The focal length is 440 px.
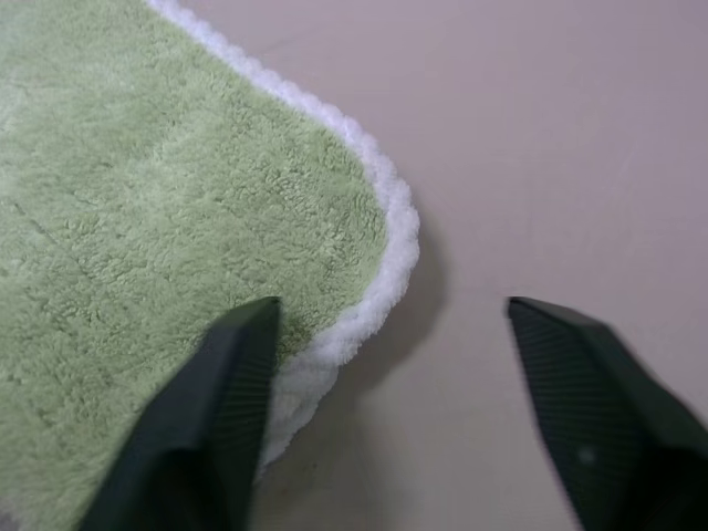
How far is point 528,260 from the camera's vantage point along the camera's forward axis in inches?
5.38

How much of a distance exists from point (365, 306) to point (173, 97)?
0.085m

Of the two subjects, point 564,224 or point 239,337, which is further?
point 564,224

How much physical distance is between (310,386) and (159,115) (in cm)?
8.8

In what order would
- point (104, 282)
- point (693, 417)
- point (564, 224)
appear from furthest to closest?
point (564, 224) → point (104, 282) → point (693, 417)

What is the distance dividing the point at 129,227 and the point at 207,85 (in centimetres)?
5.0

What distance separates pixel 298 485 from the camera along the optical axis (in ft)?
0.336

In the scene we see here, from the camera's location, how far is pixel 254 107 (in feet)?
0.408

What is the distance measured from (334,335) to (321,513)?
4.1 cm

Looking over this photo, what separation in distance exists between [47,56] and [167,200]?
0.239 ft

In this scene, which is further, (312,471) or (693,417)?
(312,471)

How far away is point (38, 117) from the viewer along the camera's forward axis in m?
0.124

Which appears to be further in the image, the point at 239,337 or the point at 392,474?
the point at 392,474

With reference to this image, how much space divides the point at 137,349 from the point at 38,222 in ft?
0.145

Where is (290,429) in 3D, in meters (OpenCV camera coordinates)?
(-0.012, 0.036, 0.095)

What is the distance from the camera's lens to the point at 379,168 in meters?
0.114

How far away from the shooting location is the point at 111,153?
4.66 inches

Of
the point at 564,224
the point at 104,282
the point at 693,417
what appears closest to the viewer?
the point at 693,417

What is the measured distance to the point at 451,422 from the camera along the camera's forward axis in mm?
112

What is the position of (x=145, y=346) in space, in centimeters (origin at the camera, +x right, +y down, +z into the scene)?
(-4.4, 1.8, 9.6)

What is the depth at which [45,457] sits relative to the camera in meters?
0.085

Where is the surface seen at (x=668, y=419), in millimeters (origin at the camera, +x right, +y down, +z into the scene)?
(46, 22, 62)

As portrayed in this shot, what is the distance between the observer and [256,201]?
0.112m
